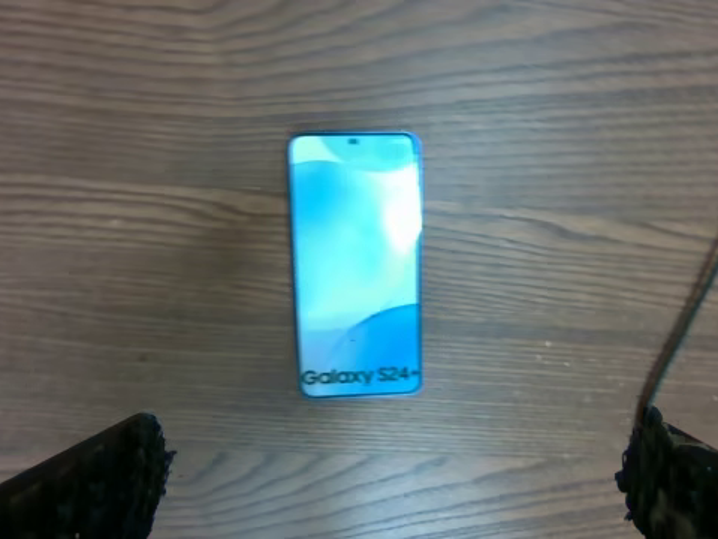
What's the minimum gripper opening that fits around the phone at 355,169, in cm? about 7.4cm
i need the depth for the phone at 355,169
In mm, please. about 280mm
